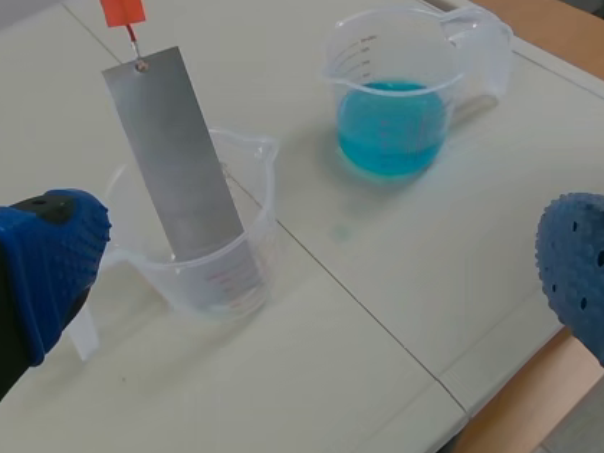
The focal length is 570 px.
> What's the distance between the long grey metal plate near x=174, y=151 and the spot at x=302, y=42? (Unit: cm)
I get 23.3 centimetres.
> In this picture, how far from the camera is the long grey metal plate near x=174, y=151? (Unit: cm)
About 31.4 centimetres from the camera.
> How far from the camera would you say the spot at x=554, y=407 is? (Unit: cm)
I'd estimate 53.4 centimetres.
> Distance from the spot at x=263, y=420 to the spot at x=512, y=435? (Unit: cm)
Around 30.6 centimetres.
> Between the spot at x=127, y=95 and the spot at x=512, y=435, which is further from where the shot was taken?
The spot at x=512, y=435 sits farther back.
